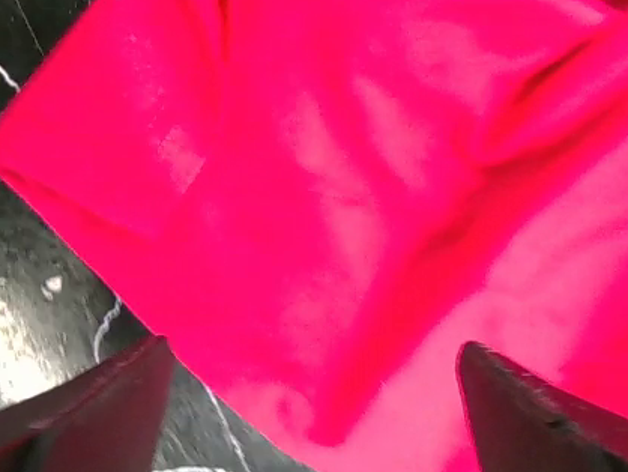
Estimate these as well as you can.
[request] Which has the larger distance to the camera, the spot at x=495, y=381 or the spot at x=248, y=108? Tell me briefly.
[reply] Looks like the spot at x=248, y=108.
[request] Find the distance between the spot at x=412, y=128 and the camera. No need to be exact. Answer in a sentence.
[reply] It's 20 centimeters away.
[request] How far from the camera would you say the spot at x=35, y=251 is? No need to be exact. Tell me briefly.
[reply] 18 centimeters from the camera.
[request] how far the spot at x=445, y=366 from the spot at x=129, y=232
No need to be exact. Answer in a sentence.
[reply] My estimate is 12 centimeters.
[request] Please estimate how far the spot at x=35, y=251 lies from the spot at x=495, y=381. No need to be exact. Tell me briefly.
[reply] ~14 centimeters
